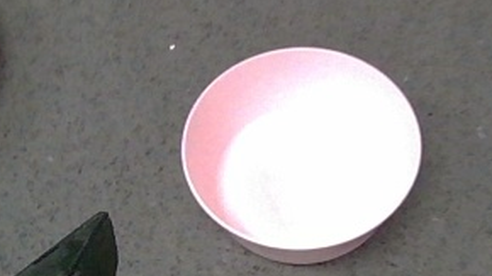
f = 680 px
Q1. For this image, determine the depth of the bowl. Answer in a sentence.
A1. The bowl has a depth from the camera of 394 mm.

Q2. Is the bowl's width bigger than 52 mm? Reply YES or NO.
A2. YES

